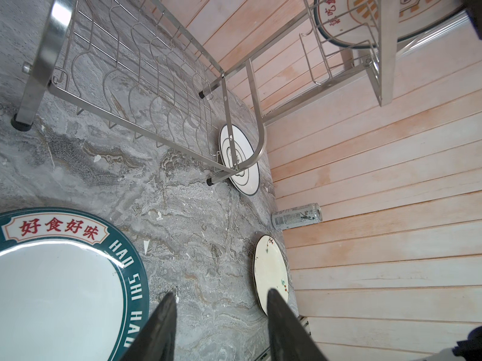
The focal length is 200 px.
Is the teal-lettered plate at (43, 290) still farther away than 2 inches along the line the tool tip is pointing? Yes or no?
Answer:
yes
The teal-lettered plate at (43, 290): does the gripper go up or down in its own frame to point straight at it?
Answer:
down
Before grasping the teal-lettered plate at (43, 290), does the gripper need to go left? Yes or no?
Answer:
yes
